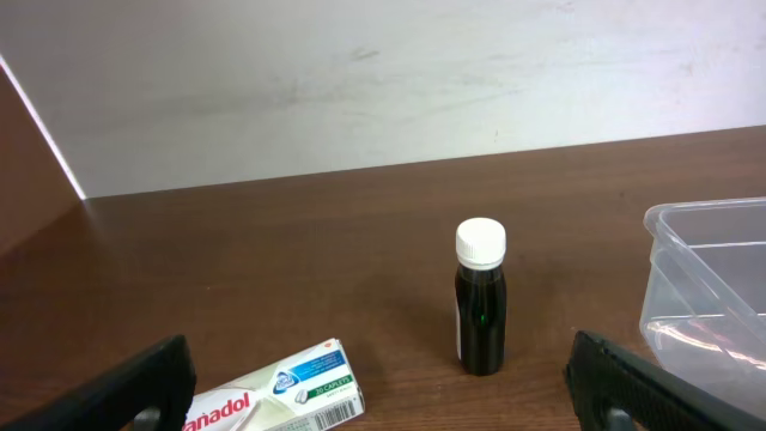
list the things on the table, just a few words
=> Panadol box, dark bottle with white cap, clear plastic container
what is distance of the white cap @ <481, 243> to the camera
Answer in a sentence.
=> The z-distance from the camera to the white cap @ <481, 243> is 0.233 metres.
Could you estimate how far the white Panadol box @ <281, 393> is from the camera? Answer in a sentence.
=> The camera sees the white Panadol box @ <281, 393> at a depth of 0.252 metres.
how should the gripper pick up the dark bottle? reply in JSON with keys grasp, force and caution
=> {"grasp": "close the jaws around the sides of the body, below the cap", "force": "gentle but firm", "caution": "keep it upright and don't knock it over"}
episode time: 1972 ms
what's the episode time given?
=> 1972 ms
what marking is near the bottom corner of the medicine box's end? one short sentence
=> There's a black and white barcode printed there.
